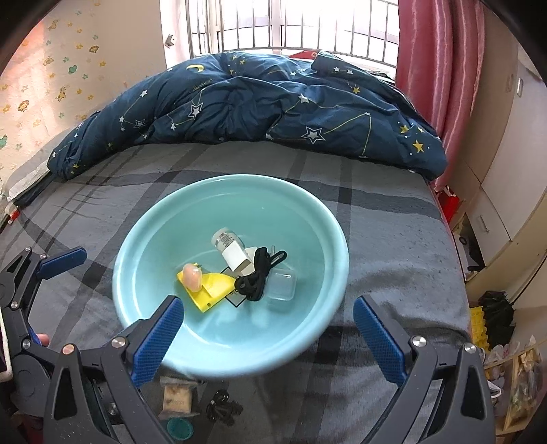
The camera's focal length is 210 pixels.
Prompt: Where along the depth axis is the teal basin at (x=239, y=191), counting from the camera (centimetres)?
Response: I'd estimate 31 cm.

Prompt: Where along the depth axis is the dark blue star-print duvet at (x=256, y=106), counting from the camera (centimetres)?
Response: I'd estimate 48 cm.

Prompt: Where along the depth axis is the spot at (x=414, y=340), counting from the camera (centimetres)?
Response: I'd estimate 6 cm.

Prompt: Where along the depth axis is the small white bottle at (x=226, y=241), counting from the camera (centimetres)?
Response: I'd estimate 30 cm.

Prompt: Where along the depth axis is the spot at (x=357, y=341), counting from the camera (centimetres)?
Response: I'd estimate 22 cm.

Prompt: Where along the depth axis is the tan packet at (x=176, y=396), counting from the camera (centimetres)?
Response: I'd estimate 17 cm.

